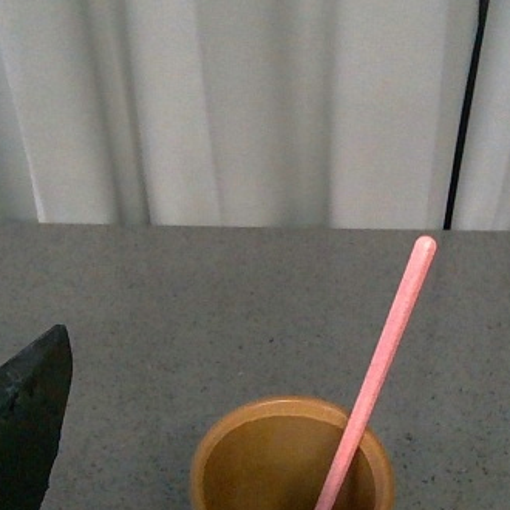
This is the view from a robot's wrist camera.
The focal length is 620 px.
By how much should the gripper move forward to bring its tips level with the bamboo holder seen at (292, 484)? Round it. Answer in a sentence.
Looking down the gripper's axis, the fingertips are behind the bamboo holder seen at (292, 484) by 12cm.
